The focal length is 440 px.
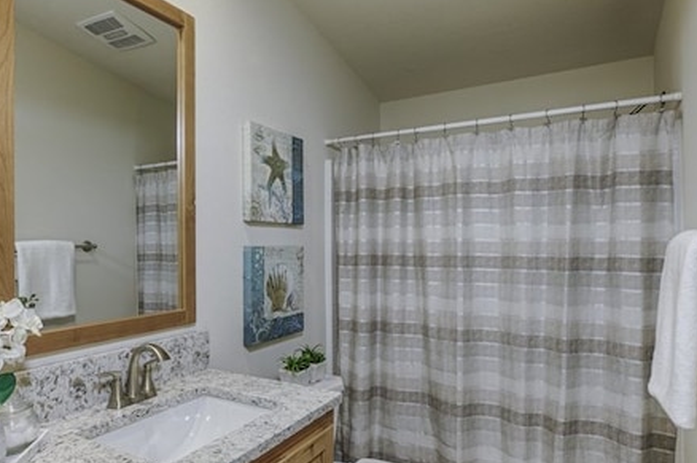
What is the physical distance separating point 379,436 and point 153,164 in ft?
5.69

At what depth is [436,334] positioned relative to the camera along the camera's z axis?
2.17 meters

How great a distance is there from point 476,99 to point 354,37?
107 cm

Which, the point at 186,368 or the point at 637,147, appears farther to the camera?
the point at 637,147

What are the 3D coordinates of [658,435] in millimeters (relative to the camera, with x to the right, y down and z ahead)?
(1182, 795, 1835)

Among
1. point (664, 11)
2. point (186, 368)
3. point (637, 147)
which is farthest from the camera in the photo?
point (664, 11)

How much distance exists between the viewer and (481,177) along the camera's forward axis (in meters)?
2.13

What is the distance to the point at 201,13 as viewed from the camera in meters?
1.60

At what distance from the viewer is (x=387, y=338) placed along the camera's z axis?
7.44ft

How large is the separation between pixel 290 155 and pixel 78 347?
1254mm

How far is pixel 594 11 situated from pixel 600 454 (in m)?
2.01

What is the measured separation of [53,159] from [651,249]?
2.12 meters

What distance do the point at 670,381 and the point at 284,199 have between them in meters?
1.47

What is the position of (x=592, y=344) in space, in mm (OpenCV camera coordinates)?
(990, 471, 1934)

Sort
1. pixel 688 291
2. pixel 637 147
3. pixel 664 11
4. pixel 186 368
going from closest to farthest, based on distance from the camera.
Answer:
pixel 688 291 < pixel 186 368 < pixel 637 147 < pixel 664 11

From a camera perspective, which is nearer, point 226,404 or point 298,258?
point 226,404

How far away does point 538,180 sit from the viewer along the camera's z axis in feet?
6.72

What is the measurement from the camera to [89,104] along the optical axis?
4.03 ft

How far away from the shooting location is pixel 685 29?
176 cm

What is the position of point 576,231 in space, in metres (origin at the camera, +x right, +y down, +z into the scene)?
(0.94, 0.01, 1.99)

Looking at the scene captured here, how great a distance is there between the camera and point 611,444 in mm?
1889

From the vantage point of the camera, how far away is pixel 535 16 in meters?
2.34

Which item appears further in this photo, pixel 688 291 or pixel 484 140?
pixel 484 140
